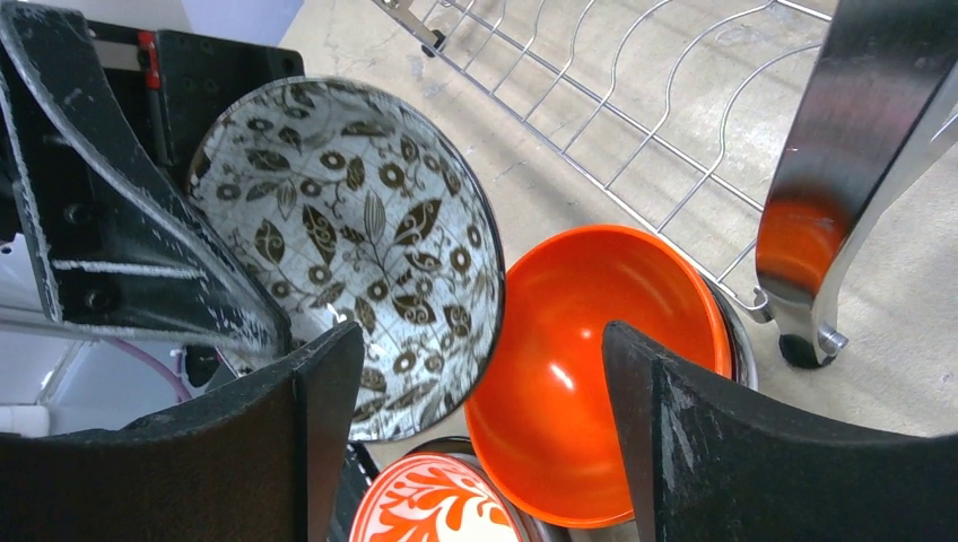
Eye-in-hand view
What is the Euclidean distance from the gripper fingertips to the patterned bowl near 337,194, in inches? 2.7
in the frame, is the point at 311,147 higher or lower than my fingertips higher
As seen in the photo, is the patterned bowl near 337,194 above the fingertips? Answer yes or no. yes
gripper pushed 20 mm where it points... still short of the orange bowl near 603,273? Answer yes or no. yes
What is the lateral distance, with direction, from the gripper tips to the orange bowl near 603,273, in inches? right 2.0
